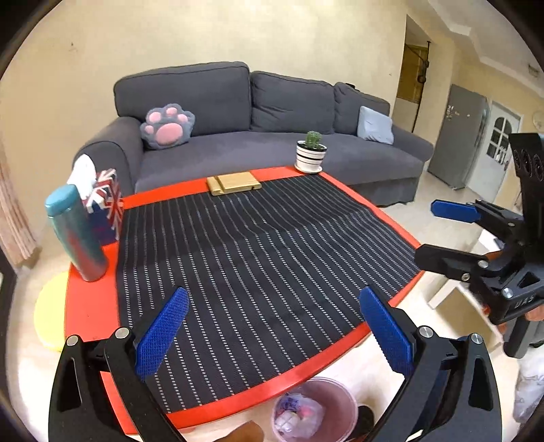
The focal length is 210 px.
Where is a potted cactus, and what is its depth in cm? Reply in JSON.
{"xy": [310, 152], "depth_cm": 58.8}
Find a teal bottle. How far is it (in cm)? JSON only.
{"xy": [95, 261], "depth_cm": 24.9}
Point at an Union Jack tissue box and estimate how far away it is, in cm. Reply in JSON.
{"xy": [104, 201], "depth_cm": 28.2}
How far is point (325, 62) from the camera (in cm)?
130.8
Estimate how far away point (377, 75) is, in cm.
158.6
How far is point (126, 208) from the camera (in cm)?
41.1
